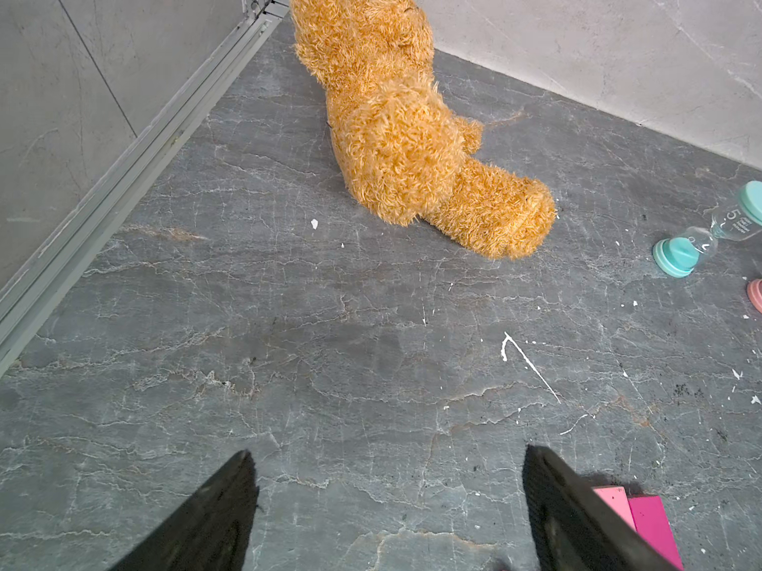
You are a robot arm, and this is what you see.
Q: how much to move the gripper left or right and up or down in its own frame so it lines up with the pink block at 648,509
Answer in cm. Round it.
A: Move the gripper 19 cm to the right and 16 cm down.
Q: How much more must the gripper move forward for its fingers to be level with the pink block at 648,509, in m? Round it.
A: The pink block at 648,509 is 0.08 m ahead.
